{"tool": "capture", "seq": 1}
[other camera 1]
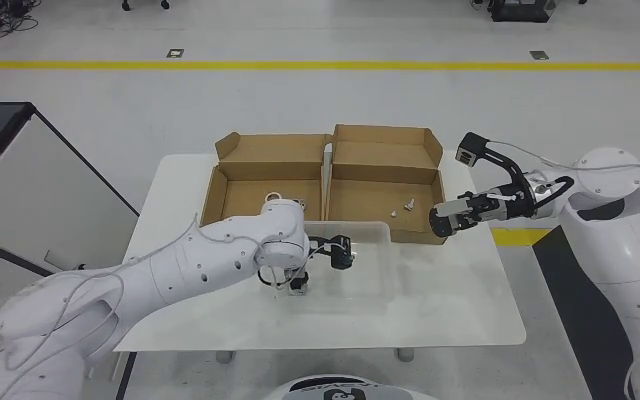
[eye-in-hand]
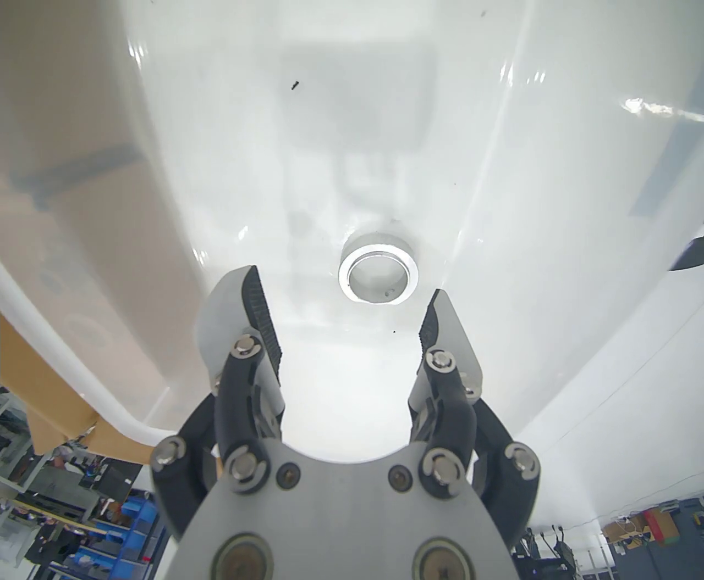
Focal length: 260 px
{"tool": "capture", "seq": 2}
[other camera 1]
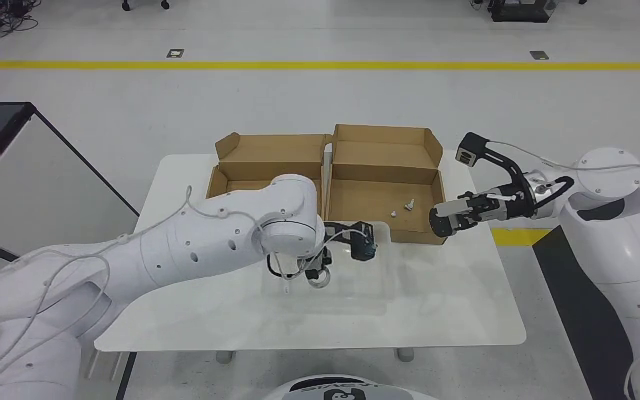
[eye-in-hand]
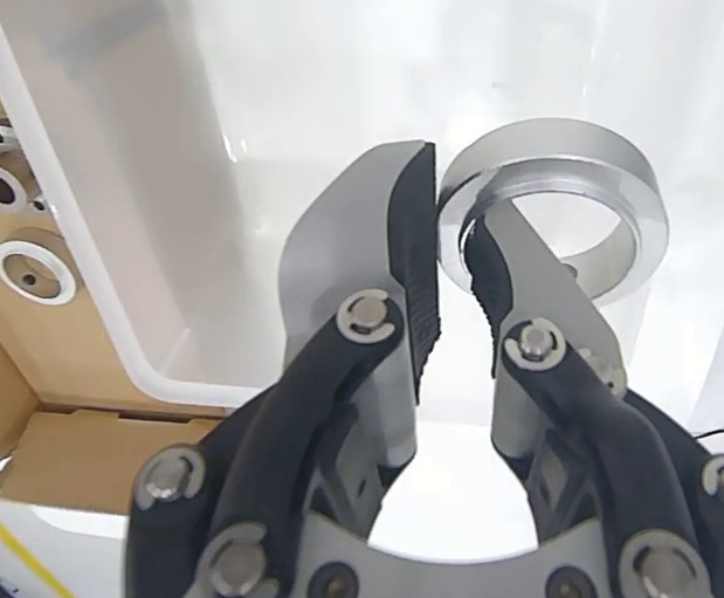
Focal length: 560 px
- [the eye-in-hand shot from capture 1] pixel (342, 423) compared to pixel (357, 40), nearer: pixel (357, 40)
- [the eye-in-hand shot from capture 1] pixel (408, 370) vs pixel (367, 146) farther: pixel (408, 370)
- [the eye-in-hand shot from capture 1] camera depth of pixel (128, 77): 11.7cm
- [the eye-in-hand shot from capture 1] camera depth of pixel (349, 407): 29.1cm
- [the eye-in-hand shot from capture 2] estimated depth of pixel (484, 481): 45.3cm
